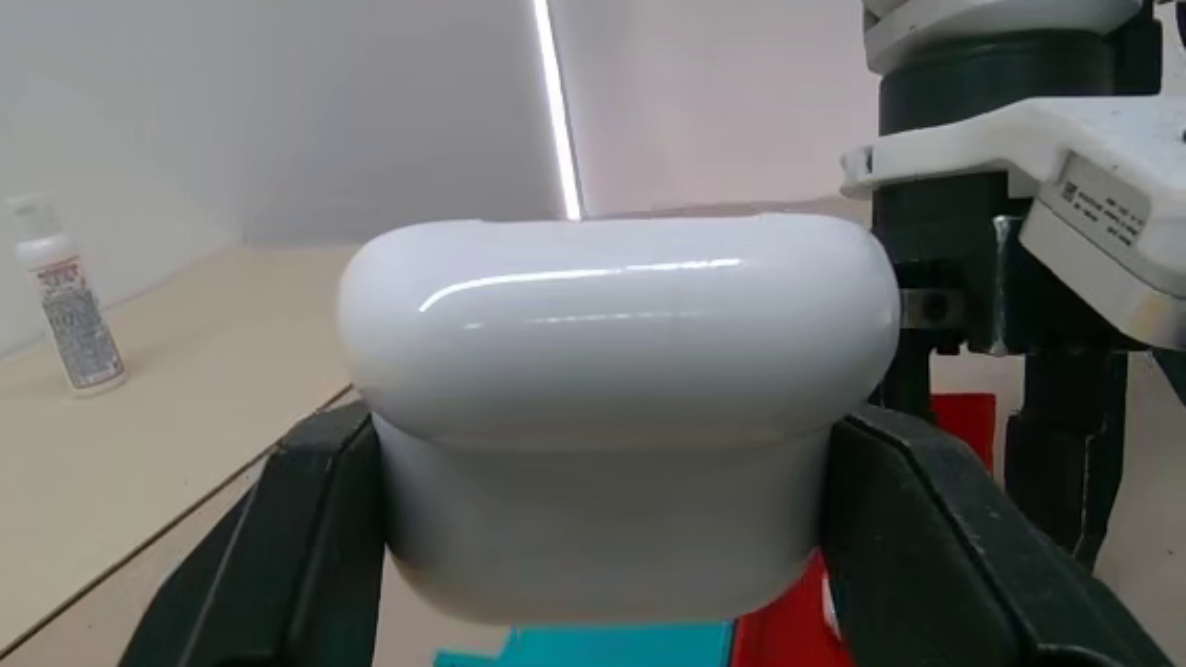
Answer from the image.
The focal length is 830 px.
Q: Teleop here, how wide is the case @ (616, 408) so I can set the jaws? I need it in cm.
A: 4.7
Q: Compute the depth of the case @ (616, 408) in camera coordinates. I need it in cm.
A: 7.6
